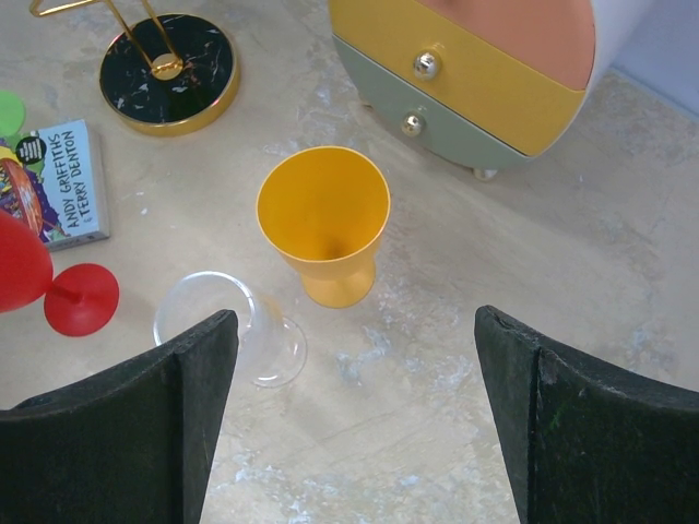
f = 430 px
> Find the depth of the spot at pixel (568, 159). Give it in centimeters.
46.4 cm from the camera.
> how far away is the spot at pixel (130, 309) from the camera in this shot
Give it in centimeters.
Depth: 42.3 cm.
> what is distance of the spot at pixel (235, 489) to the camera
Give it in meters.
0.377 m.
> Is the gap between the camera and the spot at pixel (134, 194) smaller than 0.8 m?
yep
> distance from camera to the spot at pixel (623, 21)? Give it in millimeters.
About 279 mm.
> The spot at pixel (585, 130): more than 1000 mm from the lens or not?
nope
